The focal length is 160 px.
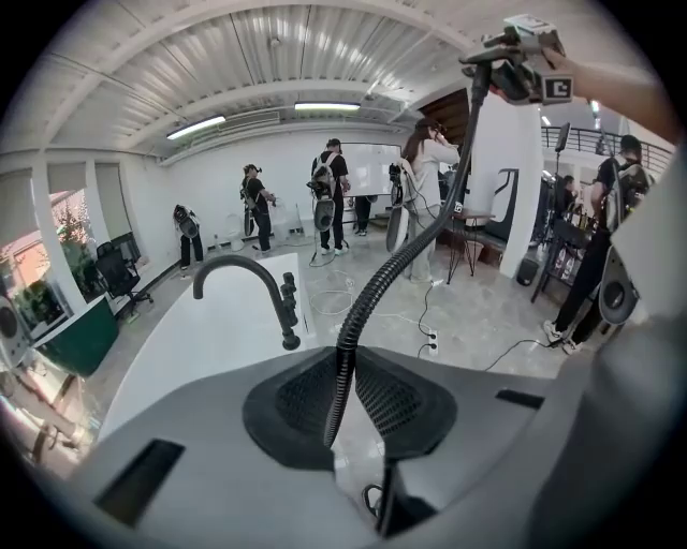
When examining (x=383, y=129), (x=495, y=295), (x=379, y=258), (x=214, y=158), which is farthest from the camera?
(x=383, y=129)

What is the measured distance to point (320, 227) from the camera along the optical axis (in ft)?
7.088

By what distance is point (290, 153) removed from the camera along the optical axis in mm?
3144

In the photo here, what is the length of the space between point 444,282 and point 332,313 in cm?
121.8

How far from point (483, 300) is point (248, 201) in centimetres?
338.3

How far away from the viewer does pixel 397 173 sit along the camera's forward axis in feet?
3.968

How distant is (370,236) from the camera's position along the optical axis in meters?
3.162

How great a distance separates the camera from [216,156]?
2651 millimetres

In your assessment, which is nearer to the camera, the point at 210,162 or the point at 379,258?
the point at 379,258

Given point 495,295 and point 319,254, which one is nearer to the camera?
point 495,295

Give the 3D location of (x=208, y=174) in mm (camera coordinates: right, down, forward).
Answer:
(-3137, -2238, 2758)

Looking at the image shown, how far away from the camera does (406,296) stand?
4.726 feet

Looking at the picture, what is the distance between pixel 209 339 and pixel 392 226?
1.611 m

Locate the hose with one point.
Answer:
(376, 284)

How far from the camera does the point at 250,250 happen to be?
3135mm

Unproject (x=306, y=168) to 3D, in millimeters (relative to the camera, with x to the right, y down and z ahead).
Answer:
(-891, -2393, 3384)

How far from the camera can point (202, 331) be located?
728mm

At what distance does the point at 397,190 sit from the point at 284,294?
129.3 cm
